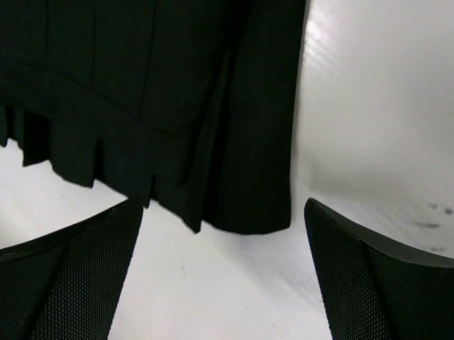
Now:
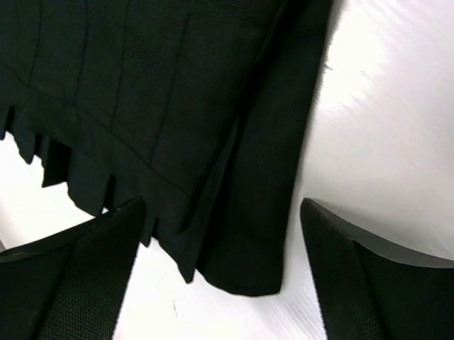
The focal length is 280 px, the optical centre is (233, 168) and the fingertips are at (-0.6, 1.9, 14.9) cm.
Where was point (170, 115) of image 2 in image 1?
[155, 58]
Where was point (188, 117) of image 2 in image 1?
[174, 56]
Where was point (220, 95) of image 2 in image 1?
[204, 26]
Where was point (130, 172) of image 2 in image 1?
[118, 131]
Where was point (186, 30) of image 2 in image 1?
out of view
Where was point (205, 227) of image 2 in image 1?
[206, 172]
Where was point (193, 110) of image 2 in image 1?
[180, 45]
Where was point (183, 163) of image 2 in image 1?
[176, 108]
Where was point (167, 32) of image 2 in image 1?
out of view
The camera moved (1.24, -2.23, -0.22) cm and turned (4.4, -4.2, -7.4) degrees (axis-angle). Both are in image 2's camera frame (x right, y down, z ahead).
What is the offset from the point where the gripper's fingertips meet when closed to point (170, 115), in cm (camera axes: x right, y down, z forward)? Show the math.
In image 1: (155, 58)
Lens distortion: small
With the camera's turn undone = (155, 58) rotated by (-4.4, 4.2, 7.4) degrees = (191, 76)
Disparity in y = 76 - 115 = -39 px
Pixels from centre = 76 - 168 = -92 px
Depth = (focal length * move down - pixels from centre * move ahead) / disparity = (280 * (-2.23) - (-92) * (-0.22)) / (-39) = (-624.4 - 20.24) / (-39) = -644.64 / (-39) = 16.5 cm
Right of the camera = (x - centre x) * depth / focal length = (170 - 233) * 16.5 / 280 = -3.7 cm
Down from the camera = (y - centre y) * depth / focal length = (115 - 168) * 16.5 / 280 = -3.1 cm
From the fingertips = (right, down, depth) - fingertips = (-3.7, -3.1, 16.5) - (-0.6, 1.9, 14.9) = (-3.1, -5.0, 1.6) cm
Between the fingers? no
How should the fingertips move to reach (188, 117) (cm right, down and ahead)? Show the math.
In image 1: (174, 56)
Lens distortion: small
With the camera's turn undone = (174, 56) rotated by (-4.4, 4.2, 7.4) degrees = (209, 76)
Disparity in y = 76 - 117 = -41 px
Pixels from centre = 76 - 168 = -92 px
Depth = (focal length * move down - pixels from centre * move ahead) / disparity = (280 * (-2.23) - (-92) * (-0.22)) / (-41) = (-624.4 - 20.24) / (-41) = -644.64 / (-41) = 15.7 cm
Right of the camera = (x - centre x) * depth / focal length = (188 - 233) * 15.7 / 280 = -2.5 cm
Down from the camera = (y - centre y) * depth / focal length = (117 - 168) * 15.7 / 280 = -2.9 cm
From the fingertips = (right, down, depth) - fingertips = (-2.5, -2.9, 15.7) - (-0.6, 1.9, 14.9) = (-1.9, -4.8, 0.8) cm
Between the fingers? no
